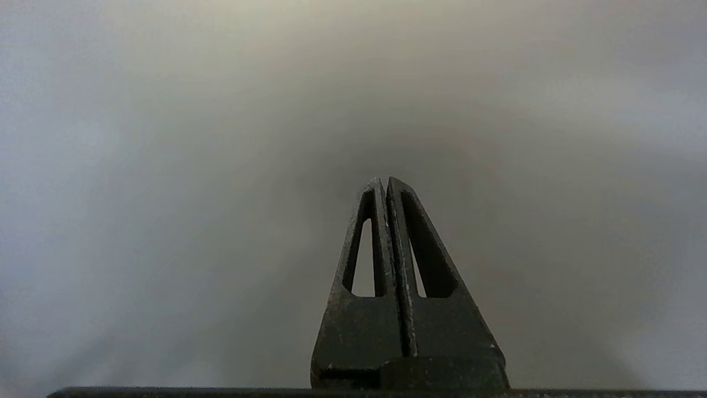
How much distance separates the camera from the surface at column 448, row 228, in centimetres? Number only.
21.4

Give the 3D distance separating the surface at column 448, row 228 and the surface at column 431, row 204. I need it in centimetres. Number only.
2.3

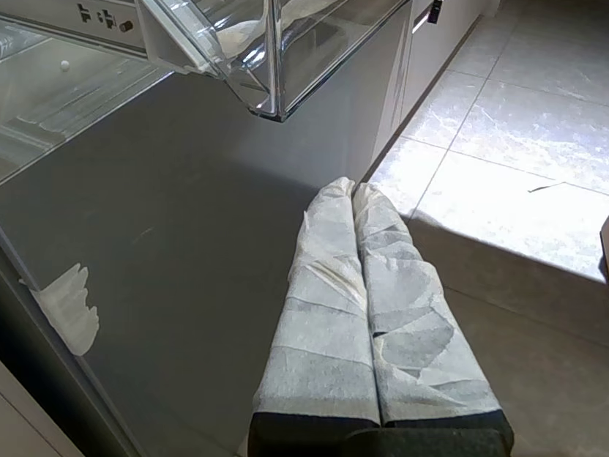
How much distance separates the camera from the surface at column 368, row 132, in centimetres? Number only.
130.8

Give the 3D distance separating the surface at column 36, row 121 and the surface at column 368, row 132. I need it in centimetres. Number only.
105.7

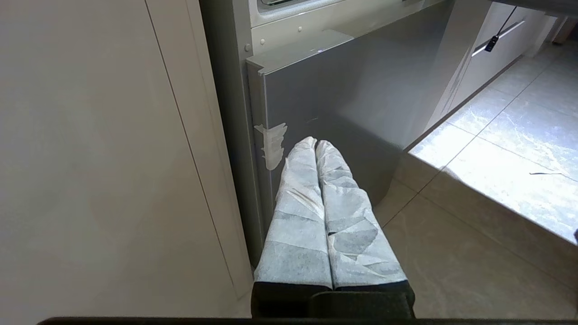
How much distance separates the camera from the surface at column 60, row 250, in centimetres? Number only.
42.4

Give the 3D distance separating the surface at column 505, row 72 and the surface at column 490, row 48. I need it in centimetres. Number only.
79.9

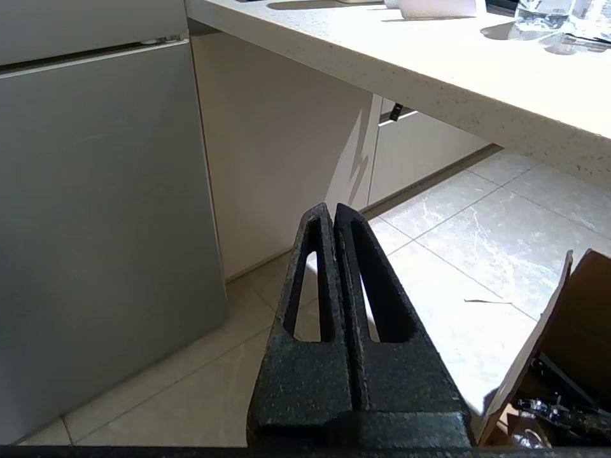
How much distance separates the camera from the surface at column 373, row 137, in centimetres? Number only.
132.6

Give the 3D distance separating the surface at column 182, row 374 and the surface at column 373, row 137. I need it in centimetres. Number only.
90.5

